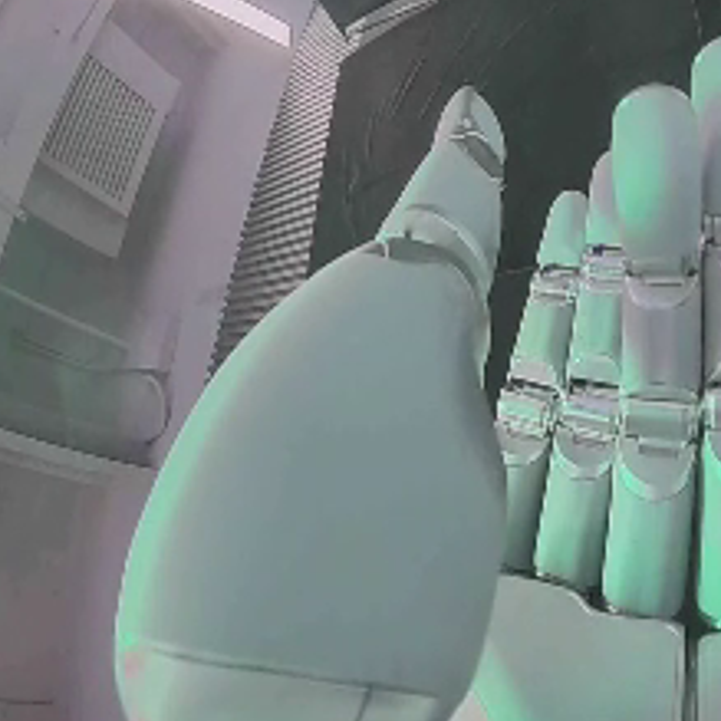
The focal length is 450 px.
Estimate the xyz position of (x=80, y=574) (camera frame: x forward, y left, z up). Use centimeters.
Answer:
(175.2, 124.6, -75.4)

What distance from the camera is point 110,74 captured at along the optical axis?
6.105ft

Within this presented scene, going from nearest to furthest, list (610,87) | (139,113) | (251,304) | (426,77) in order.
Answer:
(610,87) < (426,77) < (251,304) < (139,113)

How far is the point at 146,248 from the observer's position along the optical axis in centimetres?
203.4

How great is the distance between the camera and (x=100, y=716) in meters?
1.543

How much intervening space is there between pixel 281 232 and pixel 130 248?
1.073m

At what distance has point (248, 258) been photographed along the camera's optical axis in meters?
1.542

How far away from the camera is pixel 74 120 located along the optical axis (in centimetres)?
174.5

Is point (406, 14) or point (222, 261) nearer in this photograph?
point (406, 14)

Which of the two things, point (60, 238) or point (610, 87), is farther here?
point (60, 238)

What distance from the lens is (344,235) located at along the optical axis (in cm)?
119.4

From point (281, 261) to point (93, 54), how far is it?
4.645 ft

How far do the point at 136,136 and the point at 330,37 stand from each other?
112.5cm

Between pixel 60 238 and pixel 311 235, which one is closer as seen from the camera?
pixel 311 235

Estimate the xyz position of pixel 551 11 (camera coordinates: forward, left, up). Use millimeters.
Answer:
(847, -423, 652)

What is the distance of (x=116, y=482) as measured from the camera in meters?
1.796

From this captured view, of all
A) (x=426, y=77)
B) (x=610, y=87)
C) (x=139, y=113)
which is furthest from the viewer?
(x=139, y=113)

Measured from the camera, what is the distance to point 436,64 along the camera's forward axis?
42.28 inches

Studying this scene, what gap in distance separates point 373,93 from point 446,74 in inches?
10.47

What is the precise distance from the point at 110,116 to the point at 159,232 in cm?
51.4

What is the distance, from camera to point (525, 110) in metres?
0.861

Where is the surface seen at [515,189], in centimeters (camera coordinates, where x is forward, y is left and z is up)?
(83.7, -30.7, 27.7)

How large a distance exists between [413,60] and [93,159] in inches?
61.47
